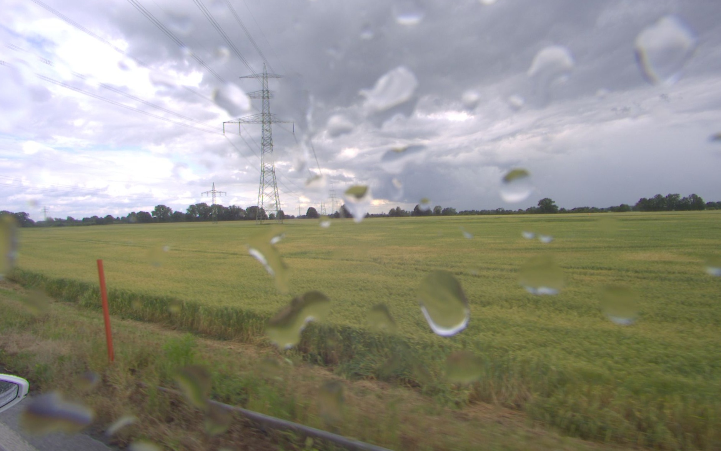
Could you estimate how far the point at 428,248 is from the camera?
1187 inches

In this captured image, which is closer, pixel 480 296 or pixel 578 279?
pixel 480 296

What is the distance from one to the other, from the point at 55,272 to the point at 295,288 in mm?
11732

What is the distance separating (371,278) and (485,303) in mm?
5265

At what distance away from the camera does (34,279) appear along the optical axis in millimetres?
16780

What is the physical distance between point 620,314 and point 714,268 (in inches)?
463

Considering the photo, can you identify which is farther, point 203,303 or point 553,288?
point 553,288

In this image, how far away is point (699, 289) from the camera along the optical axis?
11.8 meters

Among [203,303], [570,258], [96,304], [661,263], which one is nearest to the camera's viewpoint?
[203,303]

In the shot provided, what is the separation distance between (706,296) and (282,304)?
39.0 feet

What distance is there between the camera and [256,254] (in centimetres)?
2762

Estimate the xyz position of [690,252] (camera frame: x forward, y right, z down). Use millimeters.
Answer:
(22057, 19408, 1541)

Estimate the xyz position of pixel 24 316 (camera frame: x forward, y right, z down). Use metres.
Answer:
(6.78, -6.05, 1.56)

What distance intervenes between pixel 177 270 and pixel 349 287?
998cm

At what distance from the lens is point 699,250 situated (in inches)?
944

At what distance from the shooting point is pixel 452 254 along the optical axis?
2375cm

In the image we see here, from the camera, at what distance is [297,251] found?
29.7 meters

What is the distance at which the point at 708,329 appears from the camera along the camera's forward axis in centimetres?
773

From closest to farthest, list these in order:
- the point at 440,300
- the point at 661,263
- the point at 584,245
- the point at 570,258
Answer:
the point at 440,300 → the point at 661,263 → the point at 570,258 → the point at 584,245

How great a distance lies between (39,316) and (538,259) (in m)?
20.6

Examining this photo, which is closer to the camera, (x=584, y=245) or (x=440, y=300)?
(x=440, y=300)

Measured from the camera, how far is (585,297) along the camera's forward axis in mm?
10817

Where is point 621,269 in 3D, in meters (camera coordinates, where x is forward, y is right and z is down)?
(16.13, 11.23, 1.84)
